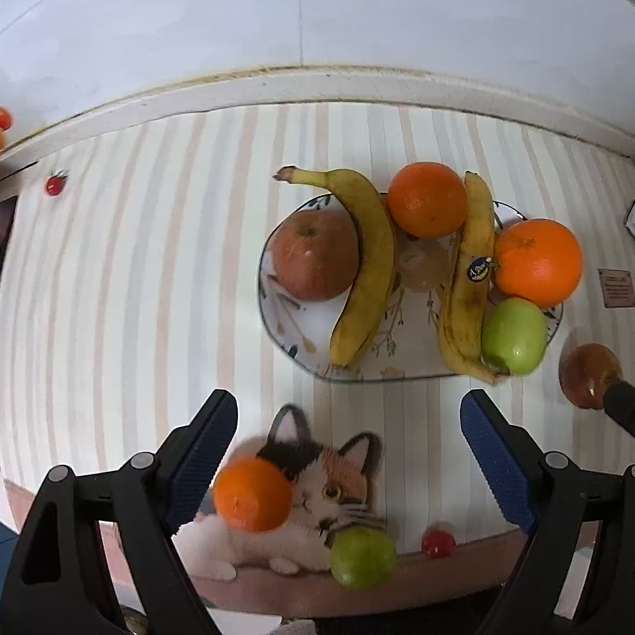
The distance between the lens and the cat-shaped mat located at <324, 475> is 24.9 centimetres.
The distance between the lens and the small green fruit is 19.4 centimetres.
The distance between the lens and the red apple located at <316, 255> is 21.4 centimetres.
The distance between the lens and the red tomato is 22.2 centimetres.
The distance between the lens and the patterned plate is 24.4 centimetres.
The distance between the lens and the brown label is 30.9 centimetres.
